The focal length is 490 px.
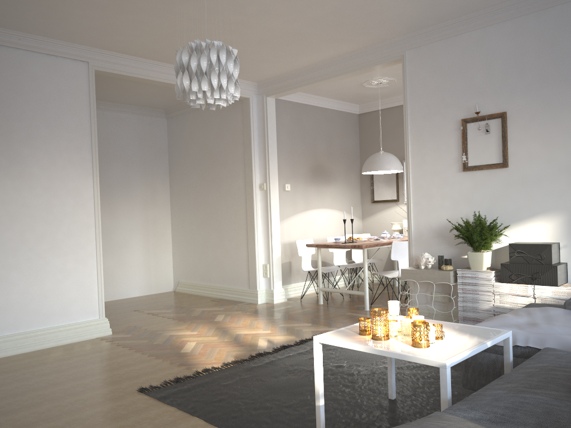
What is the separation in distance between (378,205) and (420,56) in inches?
127

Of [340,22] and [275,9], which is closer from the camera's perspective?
[275,9]

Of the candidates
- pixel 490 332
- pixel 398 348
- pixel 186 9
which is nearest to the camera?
pixel 398 348

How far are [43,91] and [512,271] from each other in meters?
4.35

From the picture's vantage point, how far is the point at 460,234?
418 centimetres

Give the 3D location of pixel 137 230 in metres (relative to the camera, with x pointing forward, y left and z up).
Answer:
(7.28, 2.18, -0.13)

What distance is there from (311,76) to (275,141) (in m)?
1.03

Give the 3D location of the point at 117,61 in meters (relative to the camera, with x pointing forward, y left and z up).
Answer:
(4.96, 1.69, 1.61)

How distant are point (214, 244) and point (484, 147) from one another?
388cm

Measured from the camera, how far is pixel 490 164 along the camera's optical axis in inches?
168

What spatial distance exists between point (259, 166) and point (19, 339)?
3332mm

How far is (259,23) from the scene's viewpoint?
14.0 feet

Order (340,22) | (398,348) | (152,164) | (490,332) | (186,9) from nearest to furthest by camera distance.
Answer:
(398,348)
(490,332)
(186,9)
(340,22)
(152,164)

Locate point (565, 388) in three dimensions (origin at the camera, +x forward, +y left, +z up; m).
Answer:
(1.80, -1.02, -0.61)

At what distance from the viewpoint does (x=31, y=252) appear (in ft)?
14.5

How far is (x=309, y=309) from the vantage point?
19.0 ft

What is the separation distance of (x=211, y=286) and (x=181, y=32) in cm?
365

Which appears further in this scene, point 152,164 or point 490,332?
point 152,164

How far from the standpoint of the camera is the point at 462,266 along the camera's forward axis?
4.49 m

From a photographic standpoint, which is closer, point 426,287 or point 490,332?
point 490,332

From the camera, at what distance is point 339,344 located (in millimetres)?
2354

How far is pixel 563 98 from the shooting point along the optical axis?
3.85 meters

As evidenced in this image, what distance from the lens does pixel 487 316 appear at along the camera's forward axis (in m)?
4.08
